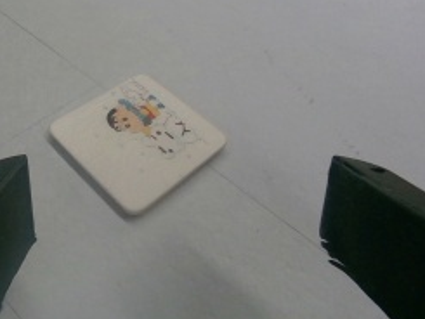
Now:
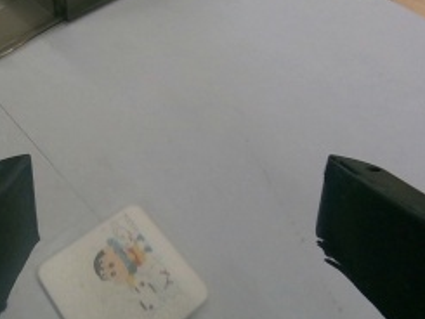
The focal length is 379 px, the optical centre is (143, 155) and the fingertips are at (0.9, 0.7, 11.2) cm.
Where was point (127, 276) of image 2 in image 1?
[142, 127]
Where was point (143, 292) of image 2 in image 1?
[160, 139]
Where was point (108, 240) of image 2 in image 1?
[119, 100]
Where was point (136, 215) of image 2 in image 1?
[145, 82]
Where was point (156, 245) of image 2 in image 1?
[169, 103]
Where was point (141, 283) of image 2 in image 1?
[157, 132]
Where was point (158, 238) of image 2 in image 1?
[170, 97]
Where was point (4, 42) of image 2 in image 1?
out of view
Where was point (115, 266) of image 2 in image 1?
[129, 119]
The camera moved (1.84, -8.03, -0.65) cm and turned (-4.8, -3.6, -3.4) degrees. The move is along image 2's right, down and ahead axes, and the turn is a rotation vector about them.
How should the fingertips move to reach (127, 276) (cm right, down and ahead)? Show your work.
In image 1: (142, 127)
Lens distortion: small
With the camera's turn undone = (142, 127) rotated by (4.8, 3.6, 3.4) degrees = (169, 95)
Shift in y = 95 - 276 = -181 px
Pixels from centre = 95 - 155 = -60 px
Depth = (focal length * move down - pixels from centre * move ahead) / shift = (379 * (-8.03) - (-60) * (-0.65)) / (-181) = (-3043.37 - 39) / (-181) = -3082.37 / (-181) = 17.0 cm
Right of the camera = (x - centre x) * depth / focal length = (127 - 143) * 17.0 / 379 = -0.7 cm
Down from the camera = (y - centre y) * depth / focal length = (276 - 155) * 17.0 / 379 = 5.4 cm
From the fingertips = (right, down, depth) - fingertips = (-0.7, 5.4, 17.0) - (0.9, 0.7, 11.2) = (-1.6, 4.7, 5.8) cm
Would the fingertips close on that exact spot? no
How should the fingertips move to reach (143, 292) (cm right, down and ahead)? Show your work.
In image 1: (160, 139)
Lens distortion: small
With the camera's turn undone = (160, 139) rotated by (4.8, 3.6, 3.4) degrees = (186, 109)
Shift in y = 109 - 292 = -183 px
Pixels from centre = 109 - 155 = -46 px
Depth = (focal length * move down - pixels from centre * move ahead) / shift = (379 * (-8.03) - (-46) * (-0.65)) / (-183) = (-3043.37 - 29.9) / (-183) = -3073.27 / (-183) = 16.8 cm
Right of the camera = (x - centre x) * depth / focal length = (143 - 143) * 16.8 / 379 = 0.0 cm
Down from the camera = (y - centre y) * depth / focal length = (292 - 155) * 16.8 / 379 = 6.1 cm
From the fingertips = (right, down, depth) - fingertips = (0.0, 6.1, 16.8) - (0.9, 0.7, 11.2) = (-0.9, 5.4, 5.6) cm
Would the fingertips close on that exact spot? no
